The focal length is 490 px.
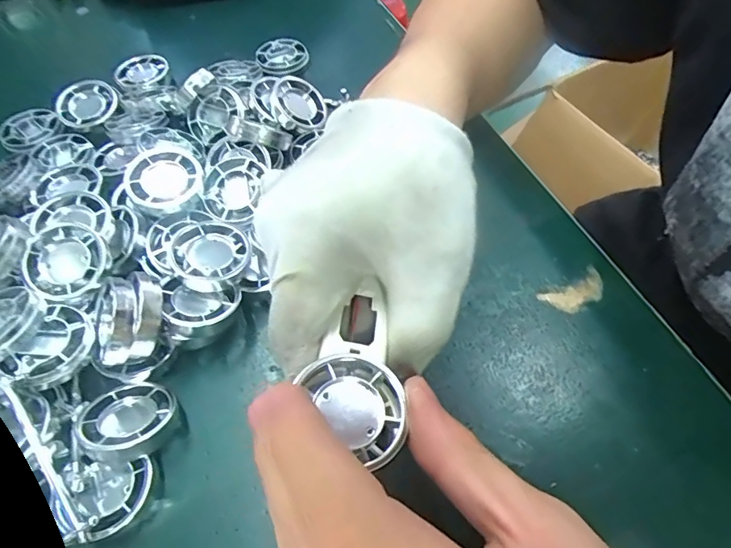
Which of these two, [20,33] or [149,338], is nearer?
[149,338]

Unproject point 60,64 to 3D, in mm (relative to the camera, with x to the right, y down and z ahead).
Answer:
(-321, -220, 519)

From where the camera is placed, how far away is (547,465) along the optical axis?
0.677 ft

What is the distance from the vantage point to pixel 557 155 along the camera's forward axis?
0.737 m

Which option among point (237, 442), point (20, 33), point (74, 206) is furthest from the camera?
point (20, 33)

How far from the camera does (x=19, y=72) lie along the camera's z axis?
53.2 centimetres

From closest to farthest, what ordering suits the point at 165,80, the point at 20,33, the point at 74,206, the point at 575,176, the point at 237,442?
the point at 237,442 < the point at 74,206 < the point at 165,80 < the point at 20,33 < the point at 575,176

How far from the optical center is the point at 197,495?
0.204 m

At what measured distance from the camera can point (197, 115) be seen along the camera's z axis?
0.321 meters

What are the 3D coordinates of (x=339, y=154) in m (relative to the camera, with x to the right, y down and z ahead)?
(-0.010, -0.046, 0.188)

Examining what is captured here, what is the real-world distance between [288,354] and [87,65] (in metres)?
0.506

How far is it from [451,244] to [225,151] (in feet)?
0.567

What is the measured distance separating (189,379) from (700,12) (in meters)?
0.312

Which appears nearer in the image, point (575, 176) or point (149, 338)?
point (149, 338)

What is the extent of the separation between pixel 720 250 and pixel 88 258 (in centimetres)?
30.1

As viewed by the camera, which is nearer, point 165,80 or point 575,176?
point 165,80

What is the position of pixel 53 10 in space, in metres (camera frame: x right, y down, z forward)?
(-0.301, -0.255, 0.477)

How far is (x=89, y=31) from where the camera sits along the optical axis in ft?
1.556

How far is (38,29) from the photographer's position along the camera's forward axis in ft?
1.609

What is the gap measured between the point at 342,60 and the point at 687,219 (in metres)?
0.612

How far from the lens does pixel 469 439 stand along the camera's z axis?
15.0 centimetres

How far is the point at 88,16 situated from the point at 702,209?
52.0 cm

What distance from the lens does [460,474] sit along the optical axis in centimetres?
14.3
